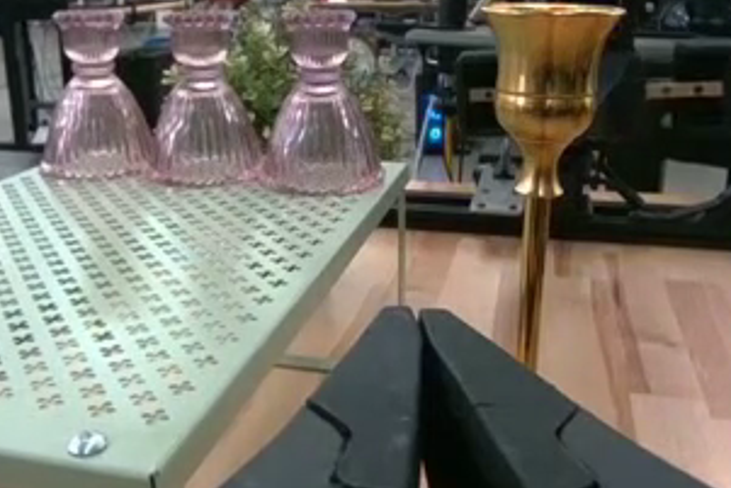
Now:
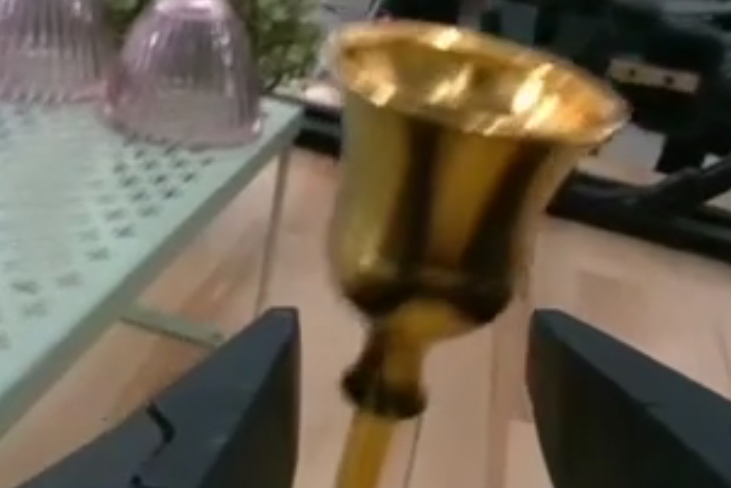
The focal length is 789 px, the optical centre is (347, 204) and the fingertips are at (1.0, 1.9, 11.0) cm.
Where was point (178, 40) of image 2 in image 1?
[312, 119]
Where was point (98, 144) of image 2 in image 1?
[264, 207]
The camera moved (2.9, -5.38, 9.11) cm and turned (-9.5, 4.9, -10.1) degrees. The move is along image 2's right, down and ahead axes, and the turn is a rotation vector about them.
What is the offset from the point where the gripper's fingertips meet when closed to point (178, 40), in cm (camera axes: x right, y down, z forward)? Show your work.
Match in image 1: (312, 119)
Lens distortion: small
Corrected for the turn = (312, 119) rotated by (9.5, -4.9, 10.1) degrees = (270, -29)
Disparity in x = 270 - 178 = 92 px
Pixels from centre = 270 - 347 = -77 px
Depth = (focal length · move right - pixels from centre · move ahead) / disparity = (789 · 2.9 - (-77) · 9.11) / 92 = (2288.1 - (-701.47)) / 92 = 2989.57 / 92 = 32.5 cm
Right of the camera = (x - centre x) · depth / focal length = (178 - 347) · 32.5 / 789 = -7.0 cm
Down from the camera = (y - centre y) · depth / focal length = (40 - 204) · 32.5 / 789 = -6.8 cm
Offset = (right, down, depth) - fingertips = (-7.0, -6.8, 32.5) - (1.0, 1.9, 11.0) = (-8.0, -8.7, 21.5) cm
If I closed now, would that point be between the fingertips? no
